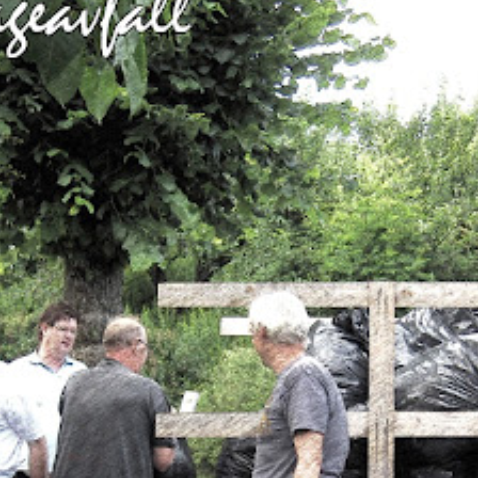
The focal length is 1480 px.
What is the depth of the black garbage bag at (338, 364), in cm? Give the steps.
Opposite edges: (313, 322), (367, 402)
Physical span: about 41.4 cm
Apparent span = sqrt((367 - 313)^2 + (402 - 322)^2) = 97 px
Depth = focal length * physical span / apparent span = 1480 * 41.4 / 97 = 631.7 cm
